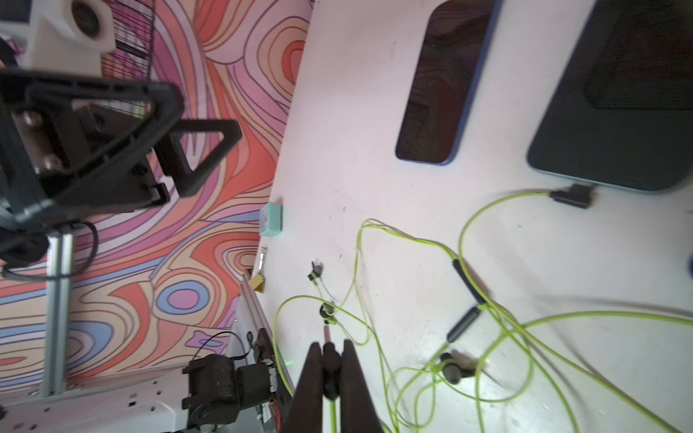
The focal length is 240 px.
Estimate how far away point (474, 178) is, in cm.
20.8
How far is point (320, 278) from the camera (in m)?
0.382
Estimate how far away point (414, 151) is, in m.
0.257
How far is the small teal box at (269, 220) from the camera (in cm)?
49.5
